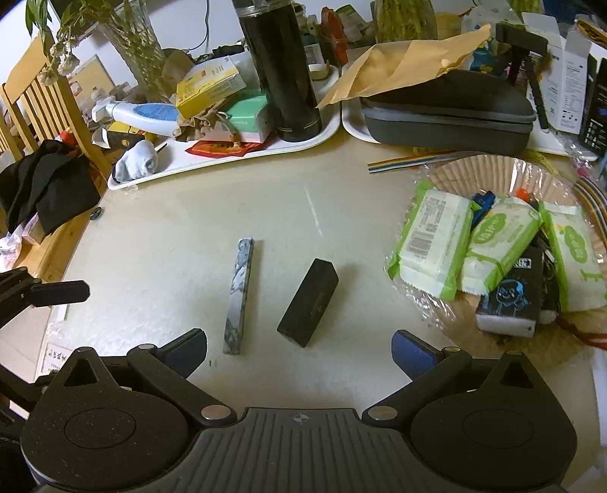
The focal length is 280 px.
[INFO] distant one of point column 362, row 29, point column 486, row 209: point column 362, row 29
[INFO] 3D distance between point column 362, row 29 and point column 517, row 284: 717 mm
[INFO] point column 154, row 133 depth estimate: 438 mm
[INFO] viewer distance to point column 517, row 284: 166 mm
